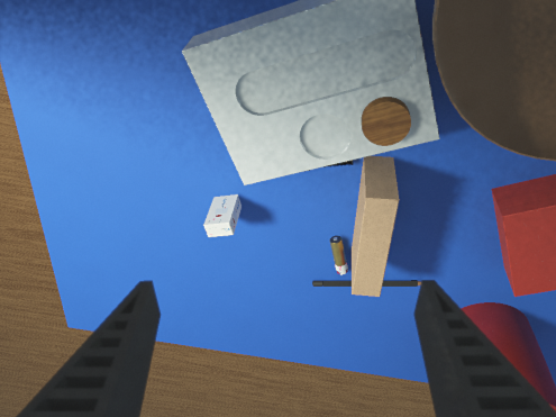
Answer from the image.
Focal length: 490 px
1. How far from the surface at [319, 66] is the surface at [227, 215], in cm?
18.6
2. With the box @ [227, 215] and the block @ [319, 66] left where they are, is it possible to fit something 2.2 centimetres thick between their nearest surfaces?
yep
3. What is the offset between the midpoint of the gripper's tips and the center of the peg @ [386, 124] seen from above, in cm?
11.2
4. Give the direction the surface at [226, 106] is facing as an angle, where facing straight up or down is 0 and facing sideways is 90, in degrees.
0
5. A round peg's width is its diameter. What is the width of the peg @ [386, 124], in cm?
4.2
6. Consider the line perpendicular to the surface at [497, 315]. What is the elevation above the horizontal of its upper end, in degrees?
3
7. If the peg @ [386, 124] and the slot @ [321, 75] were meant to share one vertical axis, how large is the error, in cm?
6.8
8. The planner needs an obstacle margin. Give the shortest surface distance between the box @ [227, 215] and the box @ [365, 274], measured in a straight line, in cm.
12.9
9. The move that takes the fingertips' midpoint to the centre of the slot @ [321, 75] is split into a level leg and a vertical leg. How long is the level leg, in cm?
6.1
